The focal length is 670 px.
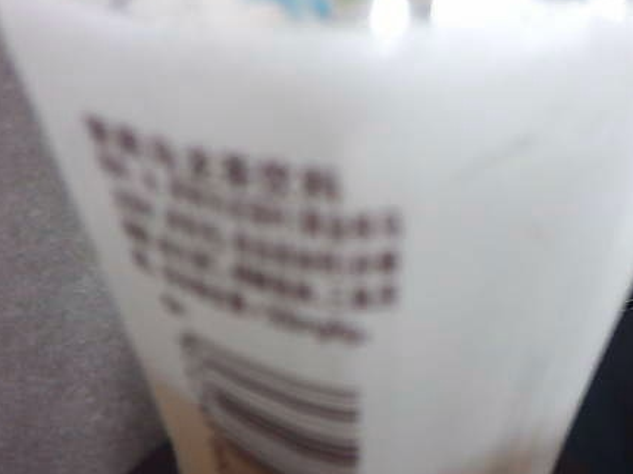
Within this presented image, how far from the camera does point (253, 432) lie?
44mm

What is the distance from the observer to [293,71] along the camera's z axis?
0.036 meters

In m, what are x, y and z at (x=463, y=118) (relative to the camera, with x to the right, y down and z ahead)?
(0.008, -0.007, 0.037)

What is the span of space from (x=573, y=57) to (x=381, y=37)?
0.012 metres

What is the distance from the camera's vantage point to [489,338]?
0.139ft

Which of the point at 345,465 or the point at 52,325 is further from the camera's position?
the point at 52,325

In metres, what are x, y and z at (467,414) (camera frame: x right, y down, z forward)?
(0.010, 0.012, 0.045)

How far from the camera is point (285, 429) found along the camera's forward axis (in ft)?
0.140

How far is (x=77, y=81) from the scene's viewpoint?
0.041 metres

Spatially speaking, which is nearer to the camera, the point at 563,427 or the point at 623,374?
the point at 563,427

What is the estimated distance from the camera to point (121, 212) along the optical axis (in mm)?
41

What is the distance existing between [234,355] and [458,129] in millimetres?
19

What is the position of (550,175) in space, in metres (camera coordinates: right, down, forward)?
(0.014, -0.004, 0.039)

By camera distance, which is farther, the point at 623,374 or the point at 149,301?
the point at 623,374

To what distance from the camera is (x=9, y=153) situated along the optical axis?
28.8 cm

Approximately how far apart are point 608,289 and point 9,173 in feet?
0.906

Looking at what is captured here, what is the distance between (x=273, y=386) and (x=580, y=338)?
2.3 cm

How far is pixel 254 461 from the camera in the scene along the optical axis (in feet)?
0.150

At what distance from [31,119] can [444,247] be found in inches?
11.78

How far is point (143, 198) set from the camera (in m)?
0.040
